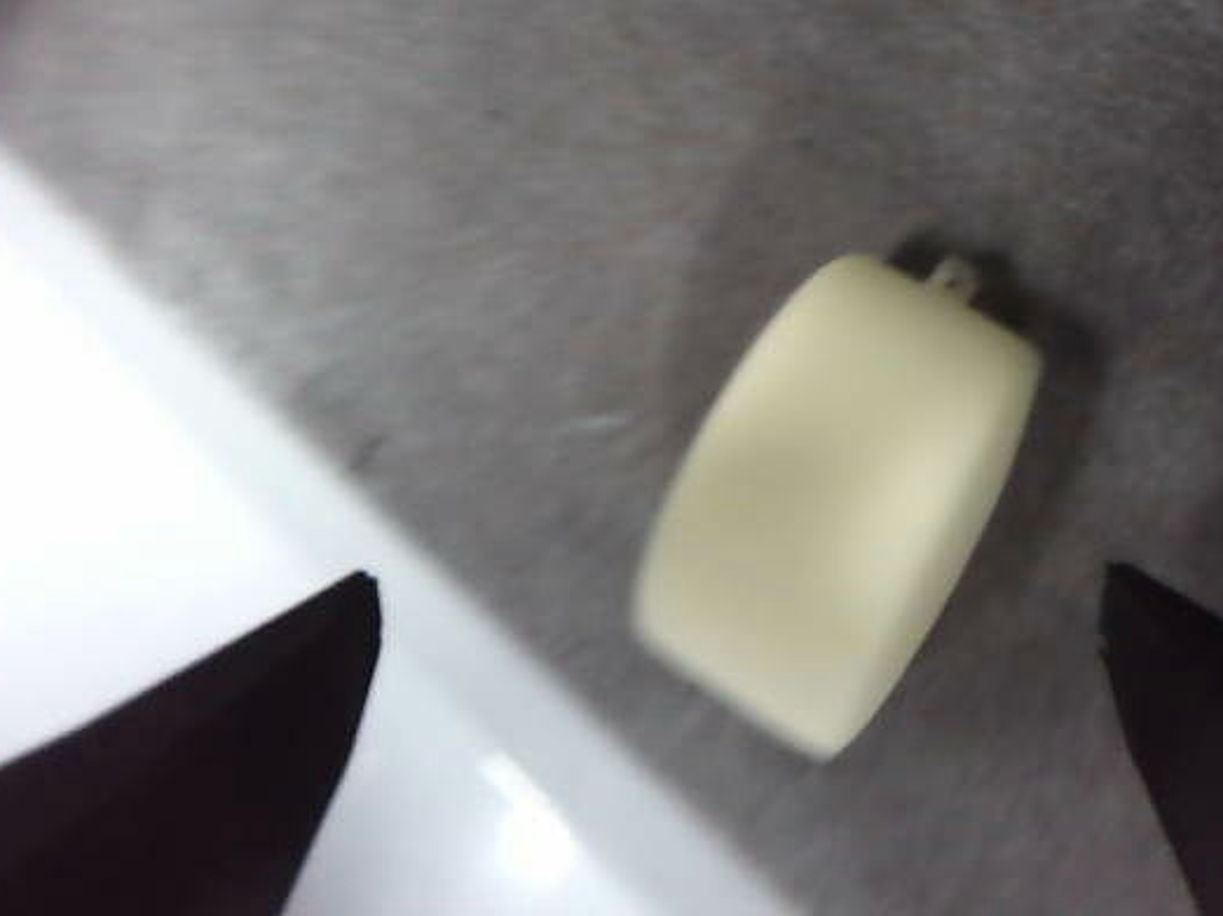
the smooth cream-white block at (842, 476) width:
3.6 centimeters
